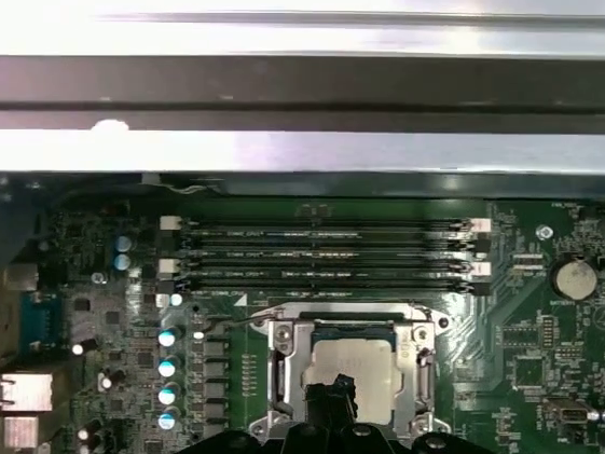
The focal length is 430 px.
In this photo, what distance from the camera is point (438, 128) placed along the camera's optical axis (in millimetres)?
70

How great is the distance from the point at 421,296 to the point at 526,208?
0.072 m

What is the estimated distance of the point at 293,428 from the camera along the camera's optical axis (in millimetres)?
111

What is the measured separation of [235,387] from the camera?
0.218 metres

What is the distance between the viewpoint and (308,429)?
0.111 meters

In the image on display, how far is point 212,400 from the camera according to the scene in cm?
21.3

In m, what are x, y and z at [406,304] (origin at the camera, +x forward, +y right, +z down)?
(0.217, 0.053, 0.040)

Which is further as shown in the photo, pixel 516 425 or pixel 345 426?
pixel 516 425

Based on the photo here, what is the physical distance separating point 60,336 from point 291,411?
0.125m

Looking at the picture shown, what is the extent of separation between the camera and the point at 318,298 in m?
0.219

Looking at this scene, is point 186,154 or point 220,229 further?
point 220,229

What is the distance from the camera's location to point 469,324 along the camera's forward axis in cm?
22.0

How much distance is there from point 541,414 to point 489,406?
28 millimetres

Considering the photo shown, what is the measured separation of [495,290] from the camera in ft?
0.724

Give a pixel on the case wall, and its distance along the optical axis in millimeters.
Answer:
(302, 79), 68 millimeters

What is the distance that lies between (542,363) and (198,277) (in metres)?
0.184

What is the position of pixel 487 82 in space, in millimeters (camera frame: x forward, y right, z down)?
(68, 30, -23)

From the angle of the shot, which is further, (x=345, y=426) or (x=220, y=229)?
(x=220, y=229)
